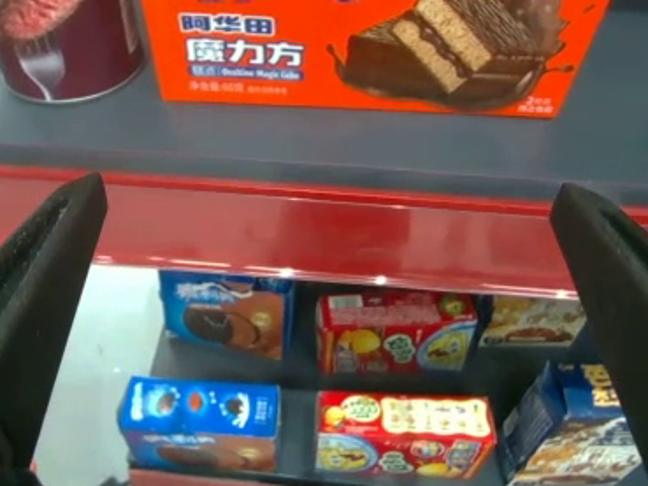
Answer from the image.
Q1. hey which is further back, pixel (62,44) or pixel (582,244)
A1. Pixel (62,44), it's more distant.

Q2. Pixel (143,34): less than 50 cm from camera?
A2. yep

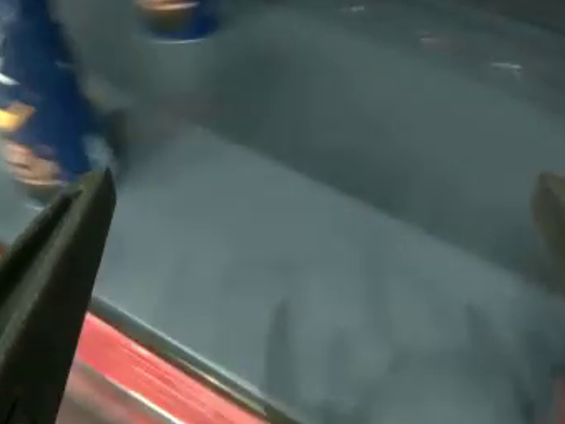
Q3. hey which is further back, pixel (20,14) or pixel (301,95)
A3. Pixel (301,95), it's more distant.

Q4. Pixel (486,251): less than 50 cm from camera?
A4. yep

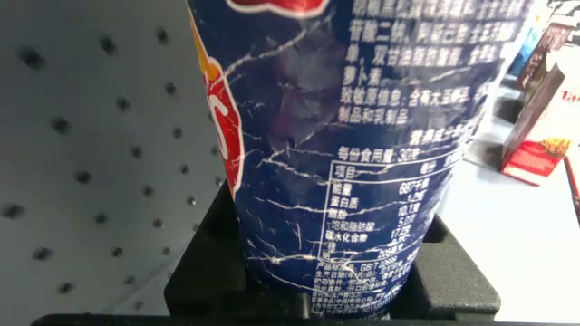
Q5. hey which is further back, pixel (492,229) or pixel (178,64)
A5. Pixel (492,229), it's more distant.

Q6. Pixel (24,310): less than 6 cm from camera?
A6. nope

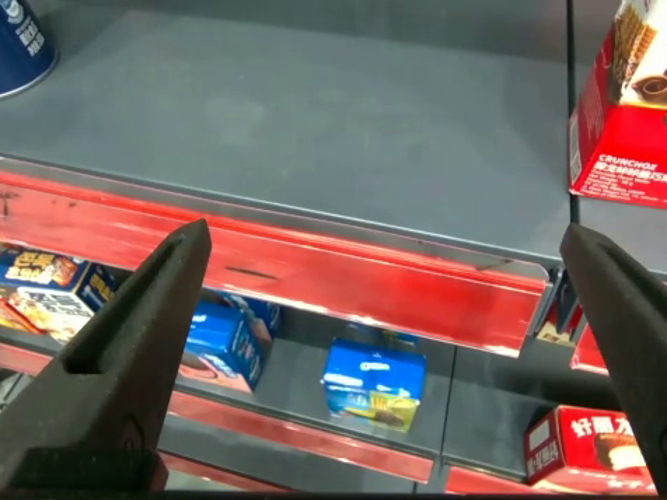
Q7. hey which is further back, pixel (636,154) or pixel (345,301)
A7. Pixel (345,301), it's more distant.

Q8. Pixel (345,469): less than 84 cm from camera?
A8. yep

